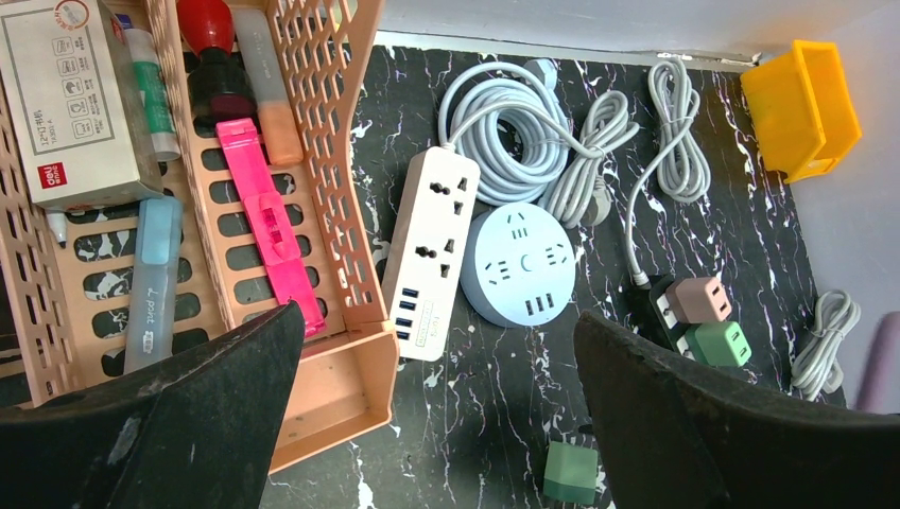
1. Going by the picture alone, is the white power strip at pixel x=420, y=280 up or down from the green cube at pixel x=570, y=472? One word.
up
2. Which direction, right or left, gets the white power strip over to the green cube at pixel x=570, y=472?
right
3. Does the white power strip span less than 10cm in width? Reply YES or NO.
YES
